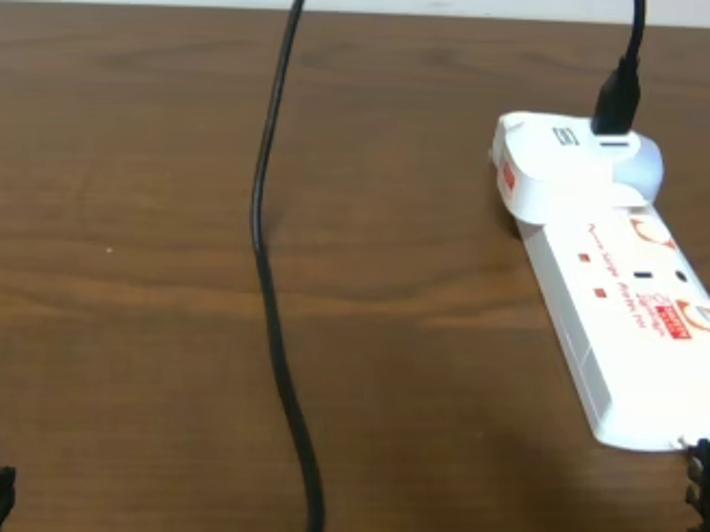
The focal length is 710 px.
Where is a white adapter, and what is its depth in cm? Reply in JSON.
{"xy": [669, 387], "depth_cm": 25.1}
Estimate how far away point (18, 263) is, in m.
0.330
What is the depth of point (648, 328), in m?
0.272
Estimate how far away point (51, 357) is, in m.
0.286
